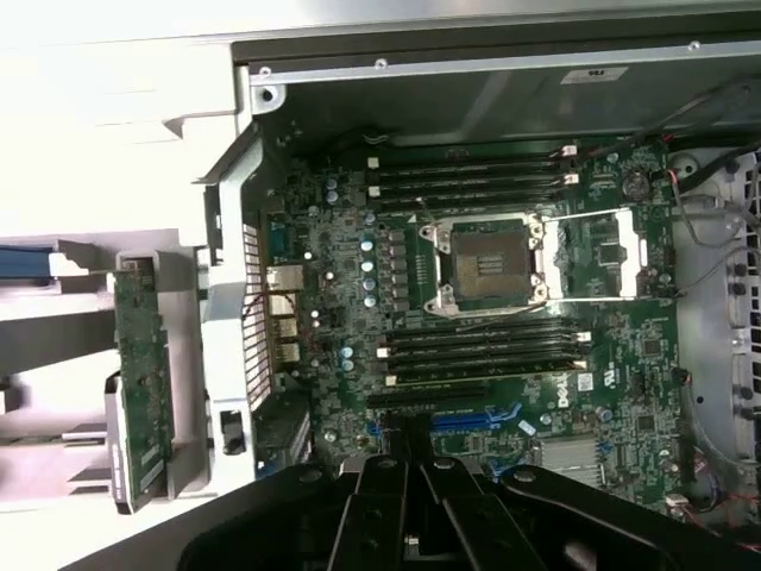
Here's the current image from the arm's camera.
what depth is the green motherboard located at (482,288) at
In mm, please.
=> 351 millimeters
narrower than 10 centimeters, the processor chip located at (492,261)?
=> Yes
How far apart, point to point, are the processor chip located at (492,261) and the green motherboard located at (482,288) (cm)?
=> 2.2 centimeters
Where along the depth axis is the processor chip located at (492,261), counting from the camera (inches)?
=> 13.8 inches
